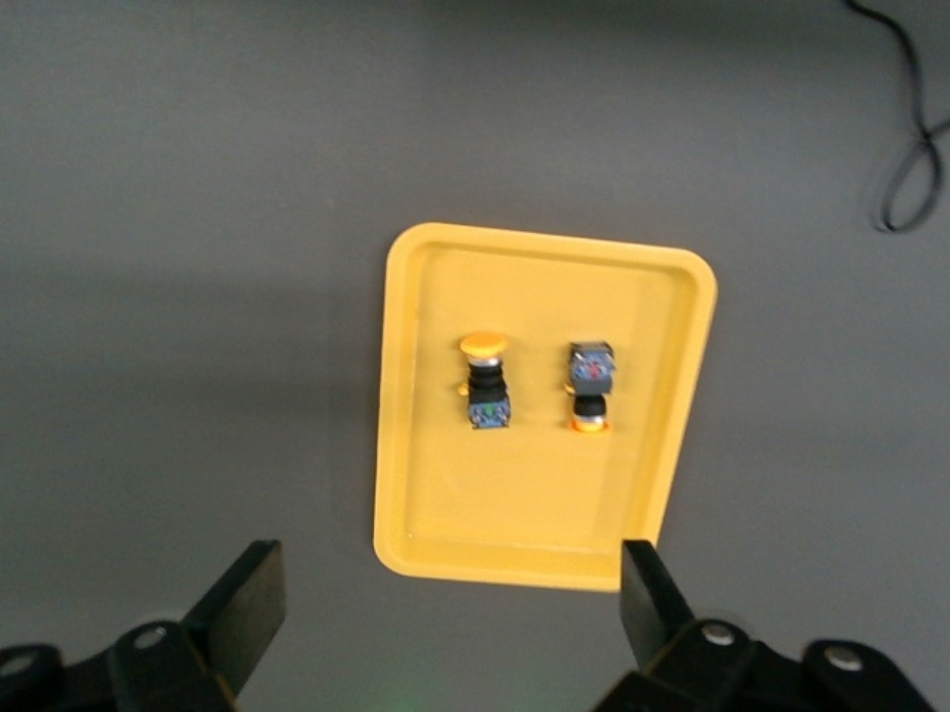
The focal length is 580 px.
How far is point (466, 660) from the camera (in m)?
0.62
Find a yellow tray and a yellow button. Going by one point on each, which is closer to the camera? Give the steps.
Yellow tray: at (532, 503), depth ≈ 55.7 cm
Yellow button: at (483, 344), depth ≈ 47.6 cm
Comparison: 47.6 < 55.7
Closer to the camera: yellow button
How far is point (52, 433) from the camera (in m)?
0.53
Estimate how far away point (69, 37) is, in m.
0.43
